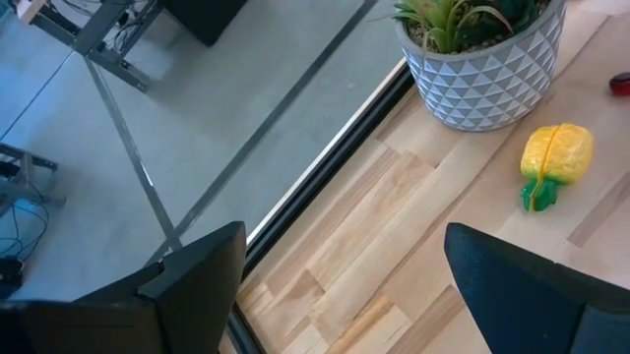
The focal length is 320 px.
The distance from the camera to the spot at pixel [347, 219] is 0.38m.
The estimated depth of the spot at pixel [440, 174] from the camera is 0.35m.
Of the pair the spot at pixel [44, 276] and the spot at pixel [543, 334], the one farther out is the spot at pixel [44, 276].
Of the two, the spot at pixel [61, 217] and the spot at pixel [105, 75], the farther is the spot at pixel [105, 75].
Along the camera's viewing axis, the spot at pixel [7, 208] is 2.58m out.
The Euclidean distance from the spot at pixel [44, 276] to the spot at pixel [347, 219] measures 2.98m.
